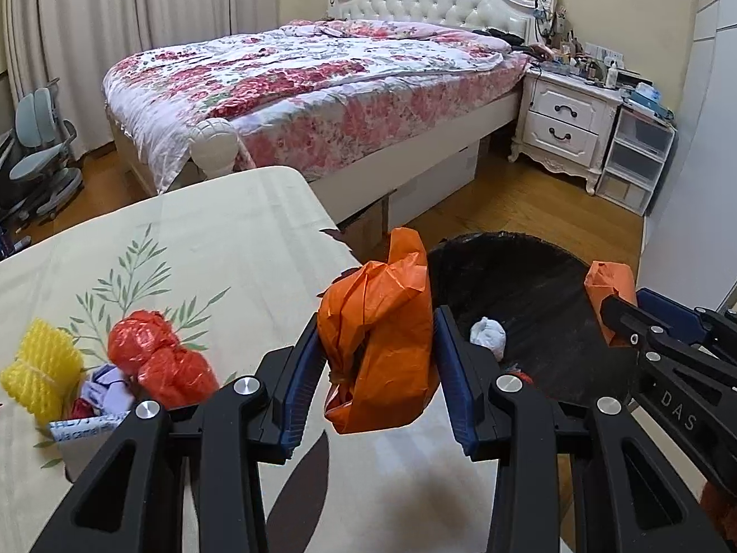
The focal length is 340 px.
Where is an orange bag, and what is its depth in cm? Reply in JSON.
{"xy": [373, 319], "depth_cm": 9.8}
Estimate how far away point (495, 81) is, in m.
1.34
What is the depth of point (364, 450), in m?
0.16
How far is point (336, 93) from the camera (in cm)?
77.0
